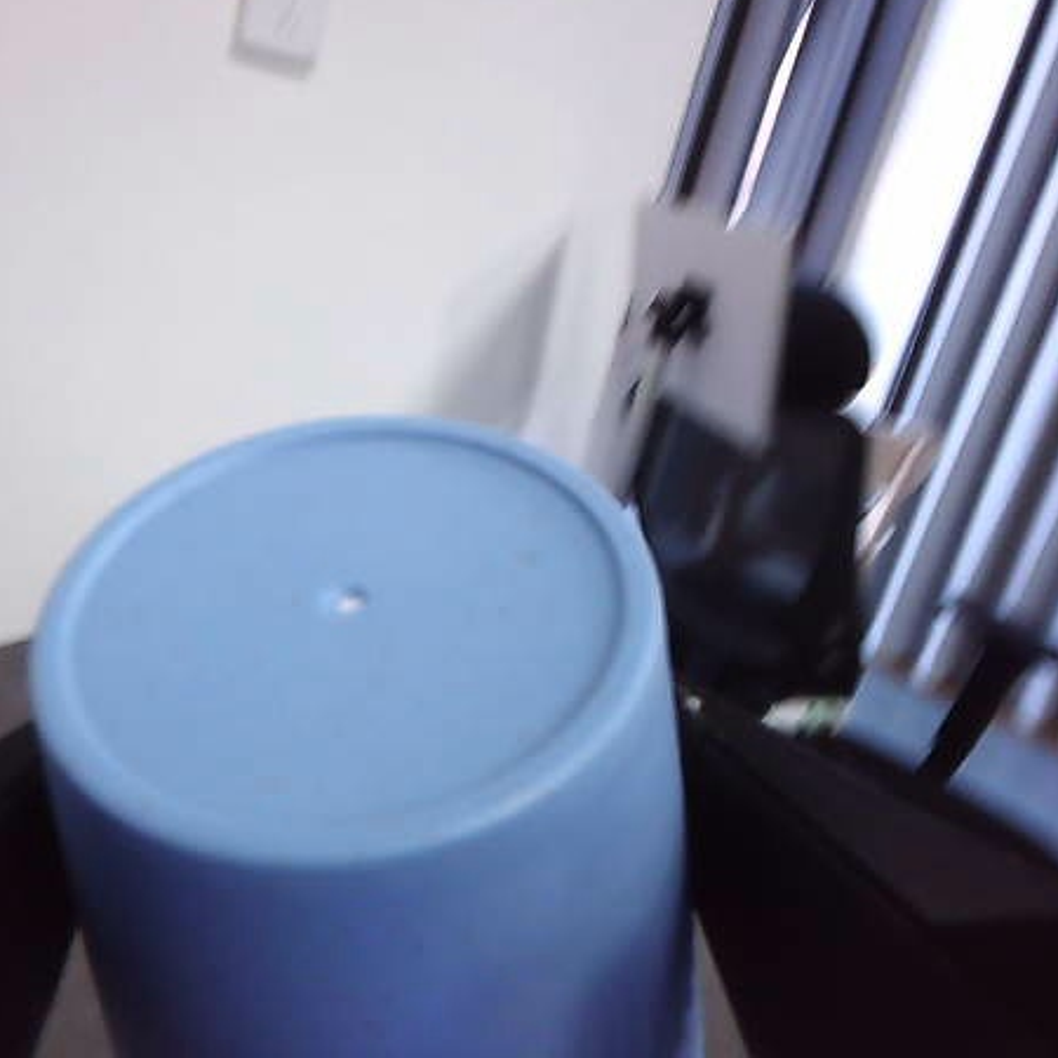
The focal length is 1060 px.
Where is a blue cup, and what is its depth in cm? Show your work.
Position in the image: (353, 706)
Edge pixels: (43, 738), (675, 738)
Size in the image = 675 - 43 = 632 px
Actual size ≈ 5.3 cm
Depth = focal length × actual size / size in the image = 1060 × 5.3 / 632 = 8.9 cm
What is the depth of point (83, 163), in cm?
72.0
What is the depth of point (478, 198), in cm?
106.9
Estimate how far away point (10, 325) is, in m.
0.718
